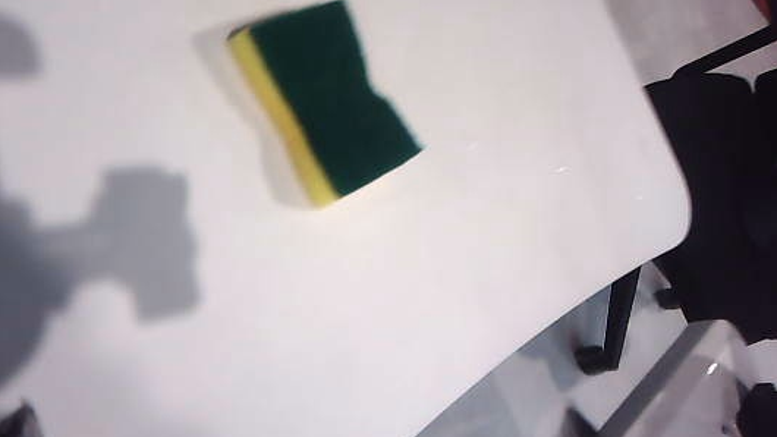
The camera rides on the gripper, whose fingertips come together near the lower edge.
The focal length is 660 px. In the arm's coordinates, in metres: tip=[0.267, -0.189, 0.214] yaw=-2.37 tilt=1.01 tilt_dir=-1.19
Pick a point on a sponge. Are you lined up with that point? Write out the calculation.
Sponge: at (320, 98)
Going straight down, the gripper lands at: (48, 434)
Gap right in the picture ≈ 0.101 m
Gap up in the picture ≈ 0.173 m
Picture right, in the arm's axes = (cos(yaw), sin(yaw)) = (cos(-2.37), sin(-2.37)) = (-0.717, -0.697)
Picture up, in the arm's axes = (-sin(yaw), cos(yaw)) = (0.697, -0.717)
Move = gap right × picture right + gap up × picture up = 0.101 × (-0.717, -0.697) + 0.173 × (0.697, -0.717) = (0.048, -0.194) m
Goal = tip + move = (0.267, -0.189) + (0.048, -0.194) = (0.315, -0.383) m
Distance to move = √(0.048² + (-0.194)²) = 0.200 m
Lined up (within 0.02 m)? 0.200 ≥ 0.02, so no
